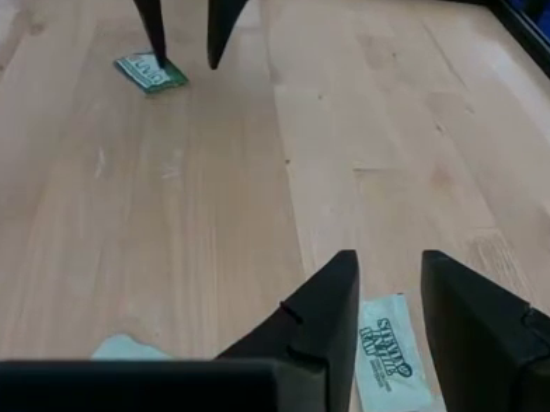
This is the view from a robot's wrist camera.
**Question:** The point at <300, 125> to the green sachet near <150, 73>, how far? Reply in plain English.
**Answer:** In the real scene, the point at <300, 125> and the green sachet near <150, 73> are separated by 12.2 cm, point to point.

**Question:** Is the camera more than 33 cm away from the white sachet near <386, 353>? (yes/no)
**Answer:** No.

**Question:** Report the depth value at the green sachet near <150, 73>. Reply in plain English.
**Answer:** The estimated depth of the green sachet near <150, 73> from the camera is 36.3 cm.

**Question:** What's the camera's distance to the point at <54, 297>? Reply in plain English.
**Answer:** The point at <54, 297> lies at roughly 23.6 cm from the camera.

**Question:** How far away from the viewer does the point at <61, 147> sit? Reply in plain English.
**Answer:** The depth at the point at <61, 147> is 30.3 cm.

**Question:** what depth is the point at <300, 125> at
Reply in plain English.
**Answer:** The image puts the point at <300, 125> at a depth of 34.6 cm.

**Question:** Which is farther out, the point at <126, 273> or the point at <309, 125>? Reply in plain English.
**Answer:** In terms of distance to the camera, between the point at <126, 273> and the point at <309, 125> the larger belongs to the point at <309, 125>.

